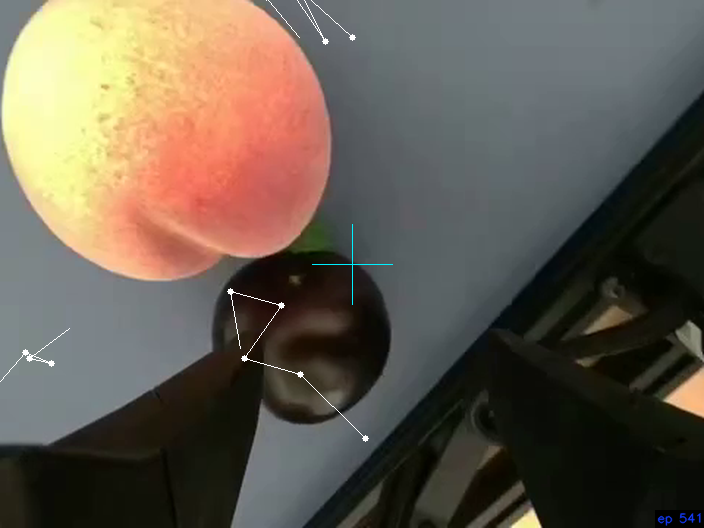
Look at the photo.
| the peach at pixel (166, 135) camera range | 9.2 cm |
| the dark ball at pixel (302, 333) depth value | 13.9 cm |
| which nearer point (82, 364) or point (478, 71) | Point (478, 71) |
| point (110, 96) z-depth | 8.7 cm |
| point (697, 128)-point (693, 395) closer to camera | Point (697, 128) |
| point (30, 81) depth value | 8.7 cm |
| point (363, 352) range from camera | 14.6 cm |
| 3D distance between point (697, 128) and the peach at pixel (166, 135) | 16.7 cm |
